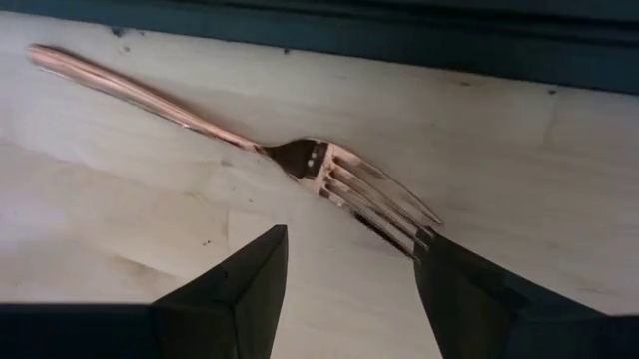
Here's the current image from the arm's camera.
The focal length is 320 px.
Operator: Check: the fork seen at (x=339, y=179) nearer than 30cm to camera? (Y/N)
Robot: Y
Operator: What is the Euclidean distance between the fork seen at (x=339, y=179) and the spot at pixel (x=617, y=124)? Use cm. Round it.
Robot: It comes to 8cm.
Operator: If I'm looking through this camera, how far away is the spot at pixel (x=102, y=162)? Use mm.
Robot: Depth: 155mm.
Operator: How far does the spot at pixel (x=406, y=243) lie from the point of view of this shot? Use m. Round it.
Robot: I'd say 0.12m.
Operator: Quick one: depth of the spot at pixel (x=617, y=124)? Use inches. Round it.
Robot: That's 3in.
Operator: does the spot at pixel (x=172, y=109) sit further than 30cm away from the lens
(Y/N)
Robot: N
